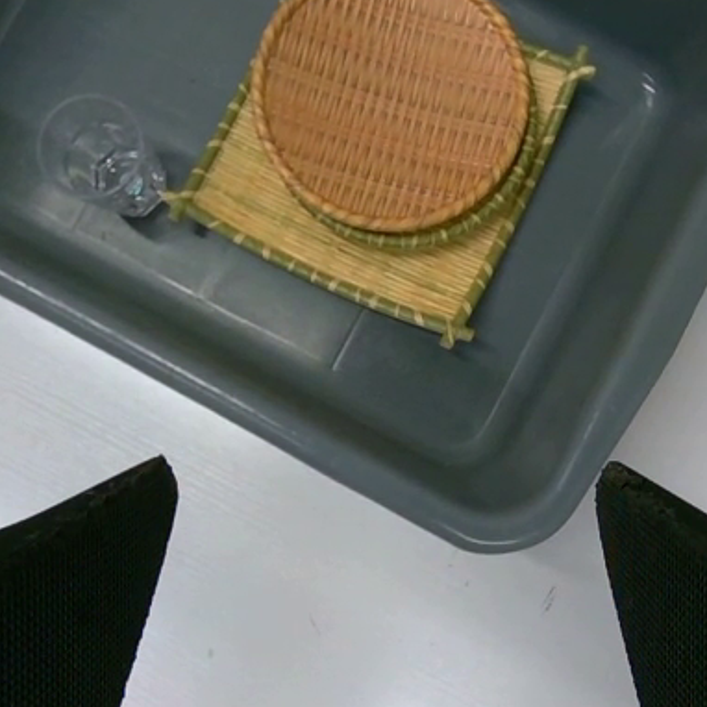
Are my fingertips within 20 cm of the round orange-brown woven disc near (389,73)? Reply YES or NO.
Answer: NO.
